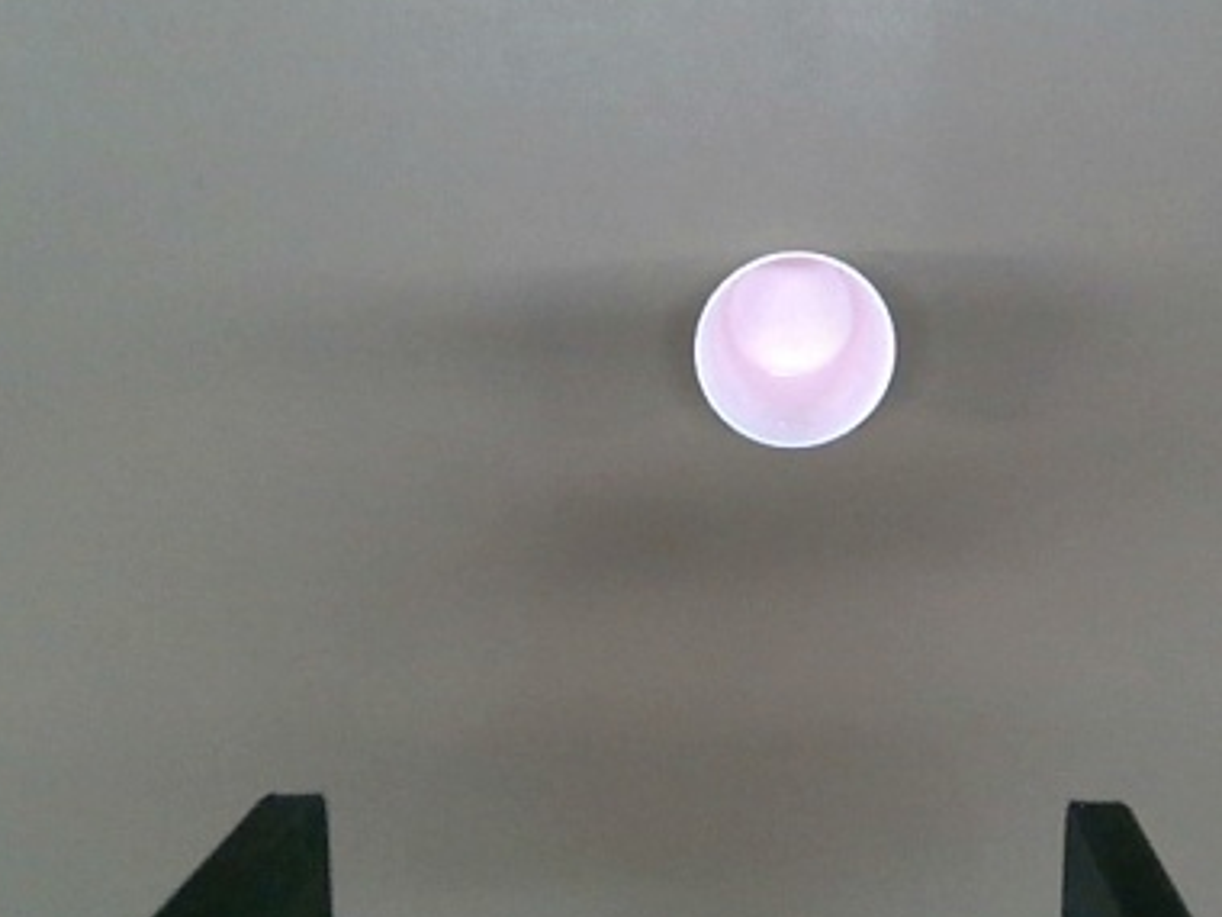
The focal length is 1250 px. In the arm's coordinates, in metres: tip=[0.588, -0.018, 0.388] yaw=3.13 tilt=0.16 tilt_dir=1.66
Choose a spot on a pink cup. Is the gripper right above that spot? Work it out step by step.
Pink cup: pixel (795, 329)
Going straight down, the gripper lands at: (743, 278)
Offset right in the picture ≈ 0.022 m
Offset up in the picture ≈ -0.024 m
Picture right, in the arm's axes = (cos(yaw), sin(yaw)) = (cos(3.13), sin(3.13)) = (-1.000, 0.012)
Picture up, in the arm's axes = (-sin(yaw), cos(yaw)) = (-0.012, -1.000)
Move = offset right × picture right + offset up × picture up = 0.022 × (-1.000, 0.012) + (-0.024) × (-0.012, -1.000) = (-0.022, 0.024) m
New position = tip + move = (0.588, -0.018) + (-0.022, 0.024) = (0.566, 0.006) m
Distance to move = √((-0.022)² + 0.024²) = 0.033 m
Lined up (within 0.02 m)? 0.033 ≥ 0.02, so no
